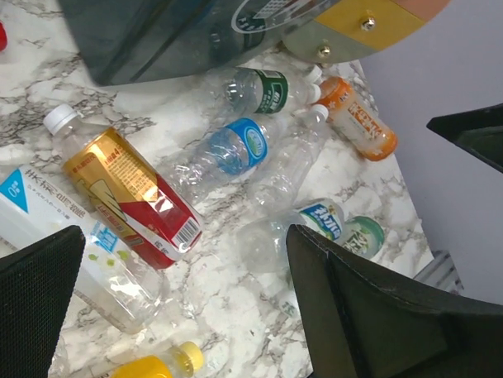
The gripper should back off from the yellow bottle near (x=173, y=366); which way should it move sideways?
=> right
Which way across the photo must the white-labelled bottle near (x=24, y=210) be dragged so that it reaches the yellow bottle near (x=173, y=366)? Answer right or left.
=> right
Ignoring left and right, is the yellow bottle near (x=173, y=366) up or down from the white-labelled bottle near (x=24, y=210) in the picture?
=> down
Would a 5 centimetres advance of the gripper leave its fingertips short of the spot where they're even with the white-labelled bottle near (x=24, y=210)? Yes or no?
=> yes
